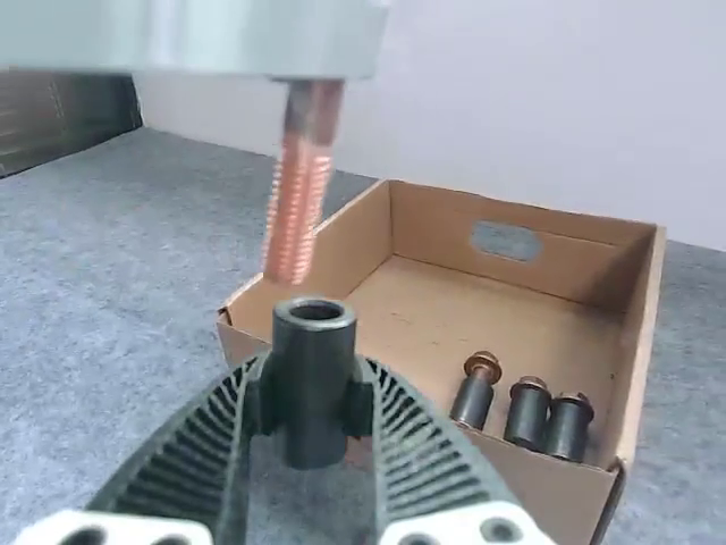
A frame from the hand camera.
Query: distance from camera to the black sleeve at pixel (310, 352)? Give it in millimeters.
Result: approximately 108 mm
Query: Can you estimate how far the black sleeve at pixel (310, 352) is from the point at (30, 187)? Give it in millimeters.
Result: approximately 586 mm
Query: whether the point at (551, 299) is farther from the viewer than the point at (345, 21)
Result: yes
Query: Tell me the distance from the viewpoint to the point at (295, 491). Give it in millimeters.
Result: approximately 240 mm
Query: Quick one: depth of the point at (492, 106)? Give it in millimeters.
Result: approximately 438 mm
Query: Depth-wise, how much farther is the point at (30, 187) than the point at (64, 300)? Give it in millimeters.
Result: approximately 190 mm
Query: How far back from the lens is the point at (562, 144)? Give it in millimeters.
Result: approximately 422 mm
